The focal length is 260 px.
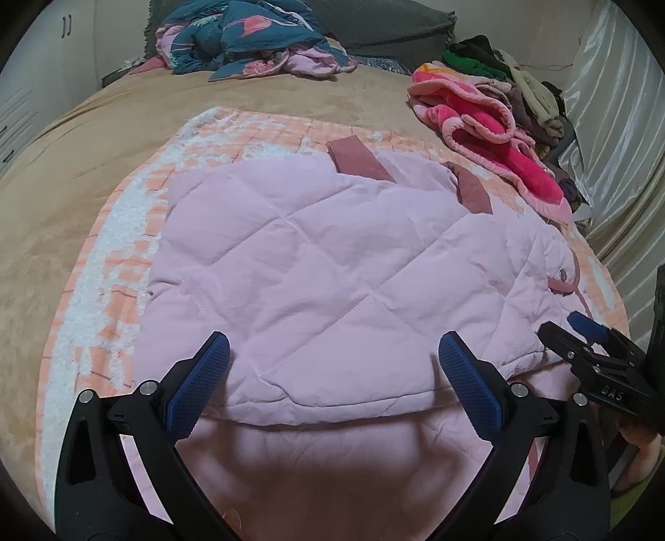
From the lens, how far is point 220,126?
37.4 cm

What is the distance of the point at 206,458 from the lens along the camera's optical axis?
10.0 centimetres

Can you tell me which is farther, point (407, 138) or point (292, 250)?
point (407, 138)

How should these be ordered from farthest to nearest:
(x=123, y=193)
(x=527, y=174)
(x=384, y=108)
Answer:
(x=384, y=108)
(x=527, y=174)
(x=123, y=193)

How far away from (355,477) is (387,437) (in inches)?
1.29

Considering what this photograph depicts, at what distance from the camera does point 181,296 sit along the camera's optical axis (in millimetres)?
125

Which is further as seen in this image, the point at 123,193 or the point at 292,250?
the point at 123,193

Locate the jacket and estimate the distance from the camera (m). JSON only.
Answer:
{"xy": [333, 258], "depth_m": 0.149}

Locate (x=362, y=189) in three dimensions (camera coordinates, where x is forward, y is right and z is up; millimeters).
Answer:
(191, 24, 58)

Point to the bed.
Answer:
(83,174)

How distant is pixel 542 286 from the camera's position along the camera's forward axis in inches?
6.93

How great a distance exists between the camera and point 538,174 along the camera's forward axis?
17.17 inches

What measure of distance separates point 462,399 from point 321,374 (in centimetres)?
6.4

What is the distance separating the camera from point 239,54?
0.627 meters

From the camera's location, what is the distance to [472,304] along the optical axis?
14.1 cm

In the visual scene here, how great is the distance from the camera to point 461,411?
14.5 cm

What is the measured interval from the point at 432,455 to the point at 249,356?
132 millimetres

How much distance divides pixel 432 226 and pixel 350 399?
13.2cm

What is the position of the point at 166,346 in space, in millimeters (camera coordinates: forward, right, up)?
(109, -87, -43)
